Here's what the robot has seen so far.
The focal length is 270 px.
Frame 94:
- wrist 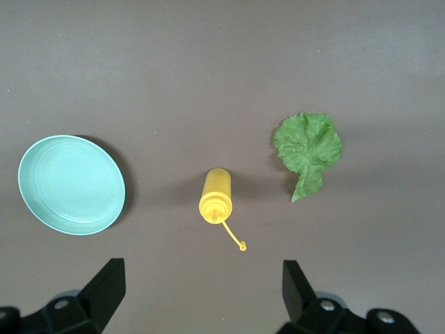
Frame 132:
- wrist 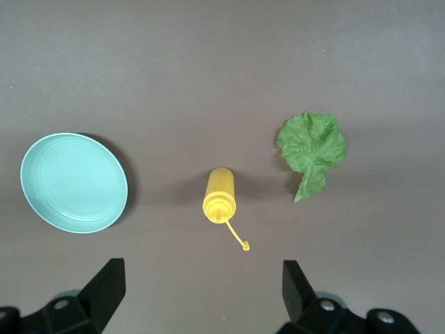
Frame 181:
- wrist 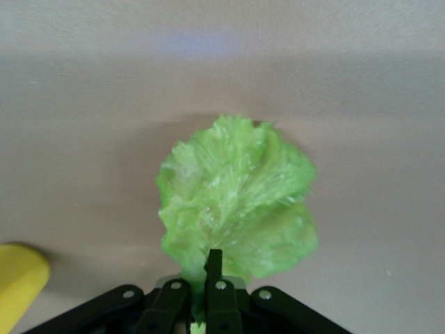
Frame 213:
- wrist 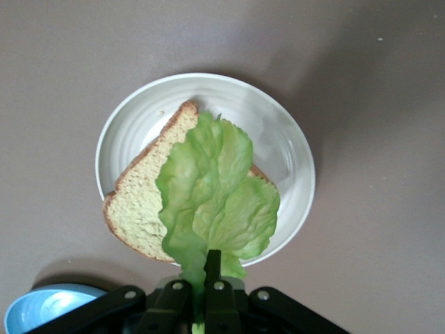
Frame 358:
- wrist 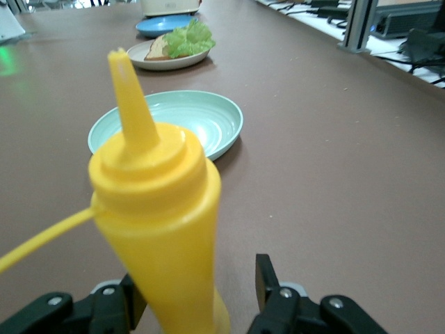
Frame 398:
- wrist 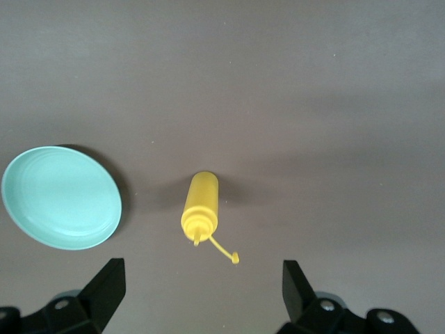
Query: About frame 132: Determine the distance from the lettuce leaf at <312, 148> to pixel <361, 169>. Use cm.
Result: Approx. 10.7 cm
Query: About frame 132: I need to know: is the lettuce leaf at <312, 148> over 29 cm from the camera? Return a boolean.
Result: True
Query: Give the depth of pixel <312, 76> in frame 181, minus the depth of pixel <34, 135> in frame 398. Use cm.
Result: -29.3 cm
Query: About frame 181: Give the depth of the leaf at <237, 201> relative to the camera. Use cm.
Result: Approx. 14.9 cm
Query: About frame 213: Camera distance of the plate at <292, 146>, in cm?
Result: Approx. 23.2 cm
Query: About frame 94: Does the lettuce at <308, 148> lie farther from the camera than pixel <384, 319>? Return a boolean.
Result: True
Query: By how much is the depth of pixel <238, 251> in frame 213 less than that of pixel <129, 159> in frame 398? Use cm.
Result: 30.4 cm
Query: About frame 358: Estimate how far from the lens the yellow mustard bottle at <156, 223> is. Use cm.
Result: Approx. 7.9 cm
